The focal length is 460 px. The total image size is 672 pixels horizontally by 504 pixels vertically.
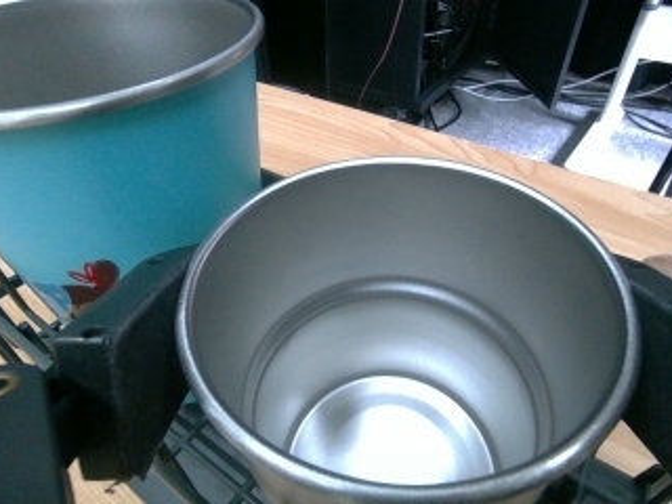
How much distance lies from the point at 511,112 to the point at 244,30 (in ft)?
5.78

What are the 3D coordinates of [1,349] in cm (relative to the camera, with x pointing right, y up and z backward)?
(-13.8, -4.0, -18.7)

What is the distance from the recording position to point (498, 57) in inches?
69.53

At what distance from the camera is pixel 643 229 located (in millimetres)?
281

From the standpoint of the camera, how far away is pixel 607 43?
1.64 meters

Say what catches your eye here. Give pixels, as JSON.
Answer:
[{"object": "steel cup", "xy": [410, 347]}]

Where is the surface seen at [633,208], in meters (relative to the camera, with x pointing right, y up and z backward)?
(0.195, 0.028, -0.296)

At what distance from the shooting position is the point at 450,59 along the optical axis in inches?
65.85

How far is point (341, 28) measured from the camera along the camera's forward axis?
1325mm

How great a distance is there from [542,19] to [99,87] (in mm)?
1617

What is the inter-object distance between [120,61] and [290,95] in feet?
1.05

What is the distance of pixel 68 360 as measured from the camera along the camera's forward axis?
61 mm

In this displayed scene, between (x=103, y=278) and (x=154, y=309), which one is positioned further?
(x=103, y=278)

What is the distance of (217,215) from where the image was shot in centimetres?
9.7

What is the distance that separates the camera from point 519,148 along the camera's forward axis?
148.9cm

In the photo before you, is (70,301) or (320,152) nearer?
(70,301)

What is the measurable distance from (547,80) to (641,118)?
42.1 centimetres

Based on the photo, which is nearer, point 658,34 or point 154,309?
point 154,309
